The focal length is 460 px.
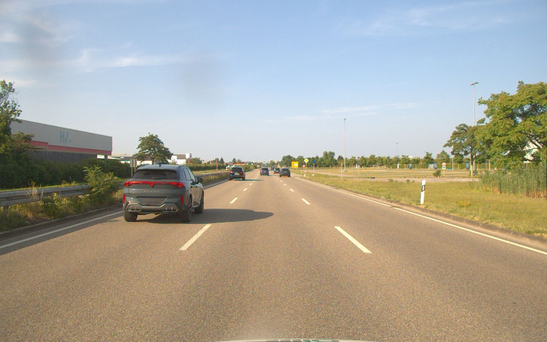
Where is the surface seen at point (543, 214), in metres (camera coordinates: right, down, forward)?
(10.56, 1.75, 18.27)

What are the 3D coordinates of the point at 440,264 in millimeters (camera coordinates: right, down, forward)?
(2735, 1542, 7763)

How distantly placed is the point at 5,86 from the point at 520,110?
54.6m

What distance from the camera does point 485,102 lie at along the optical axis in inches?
1742

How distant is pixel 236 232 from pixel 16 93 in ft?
164

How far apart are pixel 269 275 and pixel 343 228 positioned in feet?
18.7

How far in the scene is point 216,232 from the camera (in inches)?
440

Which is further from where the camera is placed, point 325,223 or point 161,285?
point 325,223

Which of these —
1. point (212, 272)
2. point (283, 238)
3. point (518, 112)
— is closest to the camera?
point (212, 272)

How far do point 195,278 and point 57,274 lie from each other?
6.58 ft

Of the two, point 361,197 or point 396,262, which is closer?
point 396,262

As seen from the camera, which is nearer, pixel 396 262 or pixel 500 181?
pixel 396 262

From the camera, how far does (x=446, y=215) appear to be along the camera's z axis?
15.3 m

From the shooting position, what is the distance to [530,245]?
9768 millimetres

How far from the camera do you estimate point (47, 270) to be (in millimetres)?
6911

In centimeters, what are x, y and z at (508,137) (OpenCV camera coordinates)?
(1925, -241, 3835)

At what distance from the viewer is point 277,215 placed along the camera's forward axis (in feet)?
50.9

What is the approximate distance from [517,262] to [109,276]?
6.67m

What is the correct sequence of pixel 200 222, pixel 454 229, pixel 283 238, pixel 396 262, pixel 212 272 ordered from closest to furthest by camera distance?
pixel 212 272 → pixel 396 262 → pixel 283 238 → pixel 454 229 → pixel 200 222

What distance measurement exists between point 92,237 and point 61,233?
1130 mm

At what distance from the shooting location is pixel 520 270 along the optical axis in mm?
7293

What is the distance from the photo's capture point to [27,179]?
5504cm

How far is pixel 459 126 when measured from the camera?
73.9 metres
